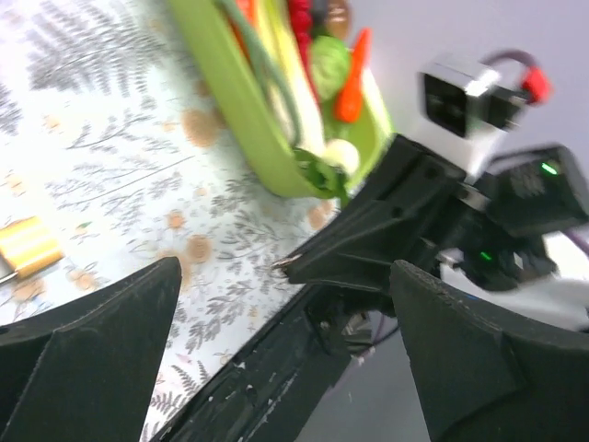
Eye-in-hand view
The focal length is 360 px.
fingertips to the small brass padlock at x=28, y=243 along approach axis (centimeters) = 7.1
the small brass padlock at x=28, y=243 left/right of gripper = left
